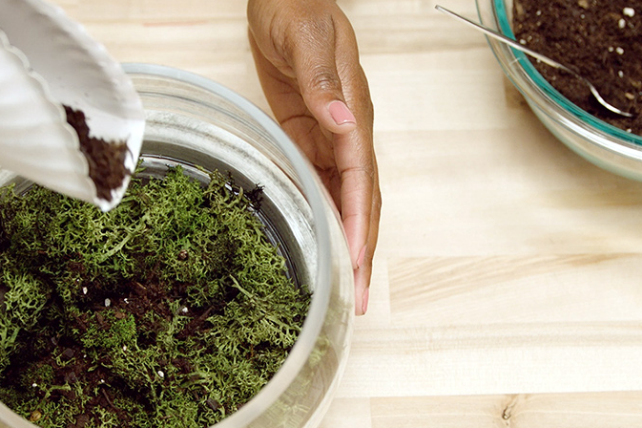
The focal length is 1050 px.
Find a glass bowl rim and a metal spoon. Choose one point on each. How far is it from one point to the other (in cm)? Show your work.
Glass bowl rim: pixel (229, 421), depth ≈ 47.9 cm
Metal spoon: pixel (537, 57), depth ≈ 67.3 cm
Difference in the image plane ≈ 28.0 cm
Depth difference = 67.3 − 47.9 = 19.4 cm
Total distance = √(difference in the image plane² + depth difference²) = √(28.0² + 19.4²) = 34.1 cm
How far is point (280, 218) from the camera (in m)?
0.578
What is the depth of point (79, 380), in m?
0.532
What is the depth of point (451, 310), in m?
0.647
